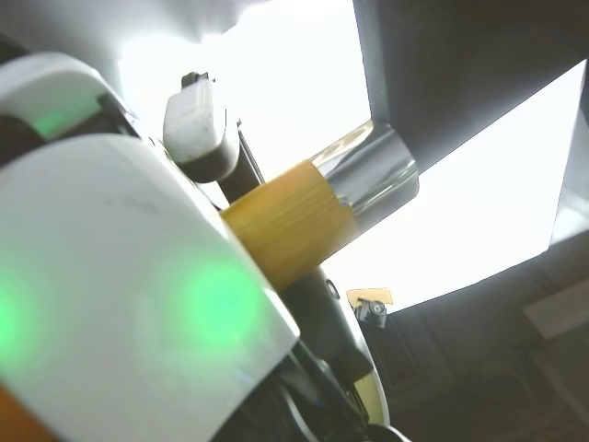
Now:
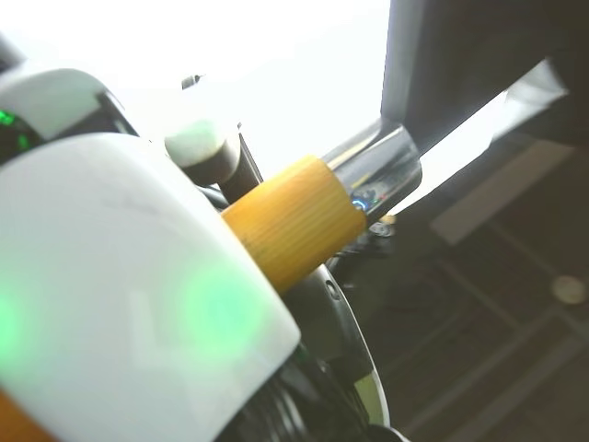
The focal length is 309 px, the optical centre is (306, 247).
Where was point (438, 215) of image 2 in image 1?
[533, 303]
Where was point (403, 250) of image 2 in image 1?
[487, 332]
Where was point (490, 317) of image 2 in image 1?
out of view
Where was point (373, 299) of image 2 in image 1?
[445, 377]
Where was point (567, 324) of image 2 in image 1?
out of view
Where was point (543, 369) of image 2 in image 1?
out of view
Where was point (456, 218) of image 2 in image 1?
[555, 310]
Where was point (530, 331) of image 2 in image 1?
out of view
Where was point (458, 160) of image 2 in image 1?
[508, 259]
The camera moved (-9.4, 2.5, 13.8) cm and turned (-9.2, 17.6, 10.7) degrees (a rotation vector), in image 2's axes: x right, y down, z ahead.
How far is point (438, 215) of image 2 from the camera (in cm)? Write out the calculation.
In image 1: (533, 303)
Lens distortion: too large to triangulate
Estimated depth ~ 199.3 cm
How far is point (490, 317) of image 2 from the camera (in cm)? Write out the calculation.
In image 1: out of view, so can't triangulate
Estimated depth ~ 193.2 cm
